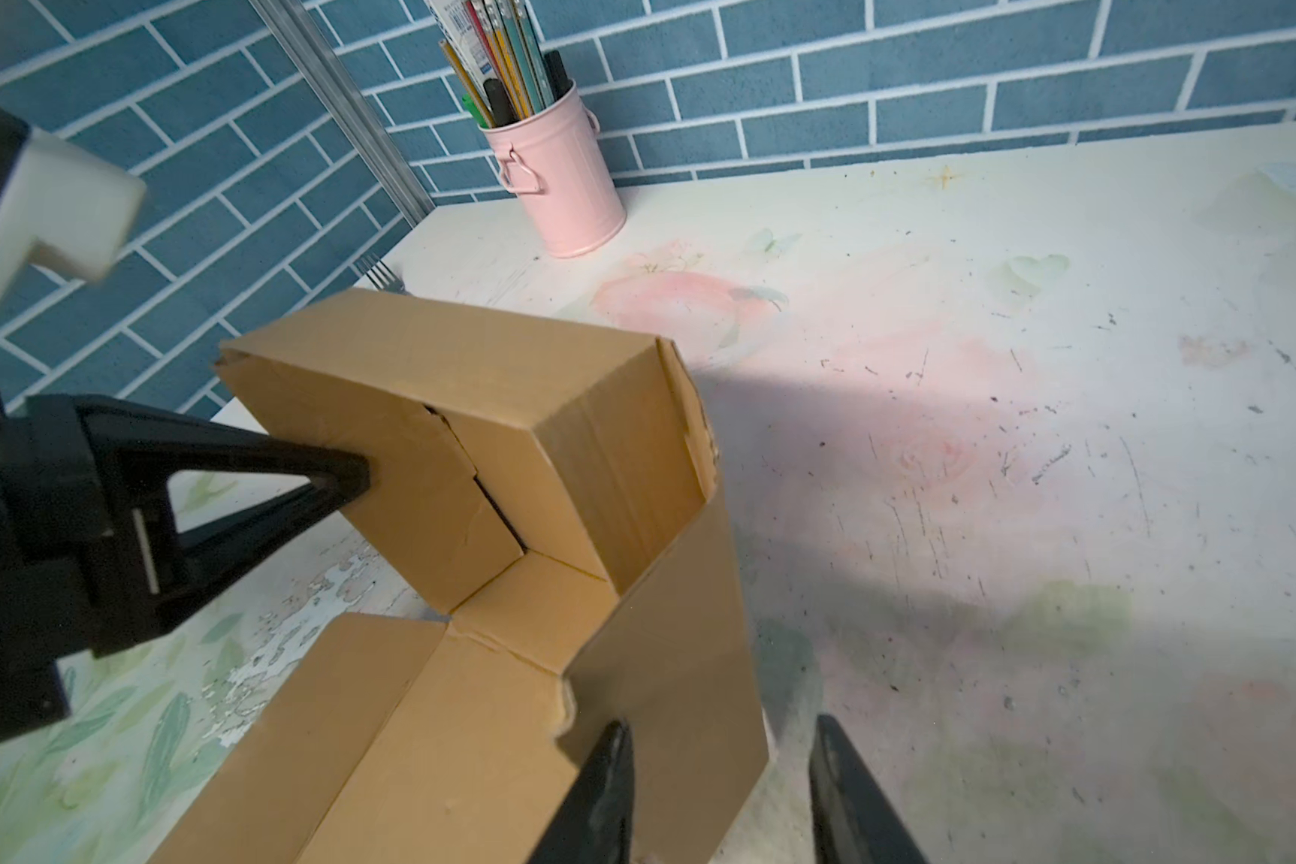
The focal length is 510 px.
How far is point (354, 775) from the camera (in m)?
0.21
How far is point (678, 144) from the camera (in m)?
0.54
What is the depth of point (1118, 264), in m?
0.32
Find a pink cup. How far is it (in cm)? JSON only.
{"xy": [553, 167], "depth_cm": 45.5}
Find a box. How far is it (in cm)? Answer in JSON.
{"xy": [342, 796], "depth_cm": 20.8}
